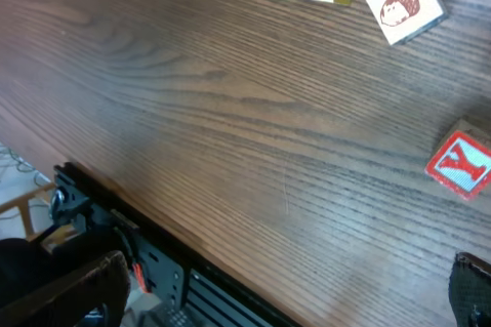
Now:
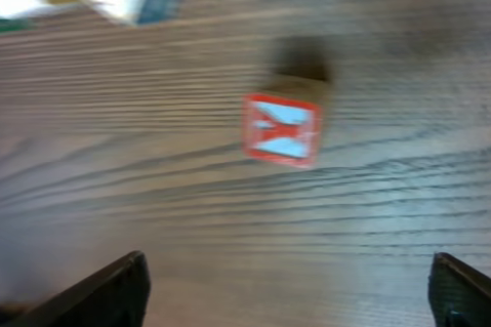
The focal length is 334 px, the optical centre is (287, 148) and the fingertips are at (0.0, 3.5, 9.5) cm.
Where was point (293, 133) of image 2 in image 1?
[471, 171]
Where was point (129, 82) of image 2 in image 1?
[338, 72]
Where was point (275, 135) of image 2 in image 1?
[456, 167]
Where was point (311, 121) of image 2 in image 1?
out of view
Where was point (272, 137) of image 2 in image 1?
[453, 167]
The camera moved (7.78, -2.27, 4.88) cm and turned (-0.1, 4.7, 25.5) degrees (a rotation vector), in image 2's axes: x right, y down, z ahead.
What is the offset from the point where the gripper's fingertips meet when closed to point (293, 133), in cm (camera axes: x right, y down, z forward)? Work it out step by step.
Match in image 1: (471, 171)
Lens distortion: small
With the camera's turn undone = (471, 171) rotated by (0.1, -4.7, -25.5) degrees = (430, 97)
Disparity in x = 430 − 293 = 137 px
Pixels from centre = 430 − 287 = 143 px
Depth = (focal length × move right − pixels from centre × move ahead) / disparity = (334 × 7.78 − 143 × 4.88) / 137 = (2598.52 − 697.84) / 137 = 1900.68 / 137 = 13.9 cm
Right of the camera = (x − centre x) × depth / focal length = (293 − 287) × 13.9 / 334 = 0.2 cm
Down from the camera = (y − centre y) × depth / focal length = (133 − 148) × 13.9 / 334 = -0.6 cm
Offset = (right, down, depth) − fingertips = (0.2, -0.6, 13.9) − (0.0, 3.5, 9.5) = (0.2, -4.1, 4.4) cm
Is that point where the fingertips would close? no
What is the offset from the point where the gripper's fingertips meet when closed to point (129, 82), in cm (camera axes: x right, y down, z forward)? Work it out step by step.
Match in image 1: (338, 72)
Lens distortion: small
With the camera's turn undone = (338, 72) rotated by (0.1, -4.7, -25.5) degrees = (274, 63)
Disparity in x = 274 − 129 = 145 px
Pixels from centre = 274 − 287 = -13 px
Depth = (focal length × move right − pixels from centre × move ahead) / disparity = (334 × 7.78 − (-13) × 4.88) / 145 = (2598.52 − (-63.44)) / 145 = 2661.96 / 145 = 18.4 cm
Right of the camera = (x − centre x) × depth / focal length = (129 − 287) × 18.4 / 334 = -8.7 cm
Down from the camera = (y − centre y) × depth / focal length = (82 − 148) × 18.4 / 334 = -3.6 cm
Offset = (right, down, depth) − fingertips = (-8.7, -3.6, 18.4) − (0.0, 3.5, 9.5) = (-8.7, -7.1, 8.9) cm
Is that point where the fingertips would close? no
